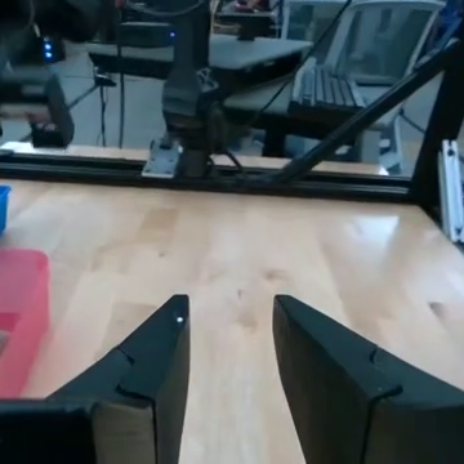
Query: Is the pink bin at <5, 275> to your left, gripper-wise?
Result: Yes.
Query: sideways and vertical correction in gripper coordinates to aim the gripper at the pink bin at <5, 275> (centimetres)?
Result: left 17.6; down 10.2
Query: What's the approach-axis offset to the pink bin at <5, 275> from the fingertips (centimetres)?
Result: 23.8
